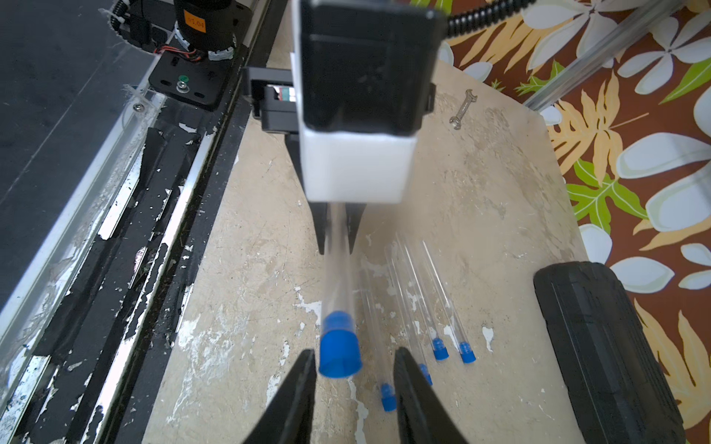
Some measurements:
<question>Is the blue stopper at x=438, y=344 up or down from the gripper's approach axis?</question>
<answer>down</answer>
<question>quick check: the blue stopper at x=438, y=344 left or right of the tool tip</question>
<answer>right</answer>
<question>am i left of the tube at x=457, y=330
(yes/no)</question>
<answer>yes</answer>
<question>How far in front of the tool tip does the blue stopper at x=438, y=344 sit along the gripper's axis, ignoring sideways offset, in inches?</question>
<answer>5.9 in</answer>
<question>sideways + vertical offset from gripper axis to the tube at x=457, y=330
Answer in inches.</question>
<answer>right: 5.5 in; down: 7.3 in</answer>
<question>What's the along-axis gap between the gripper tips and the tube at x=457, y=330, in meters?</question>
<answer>0.179 m</answer>
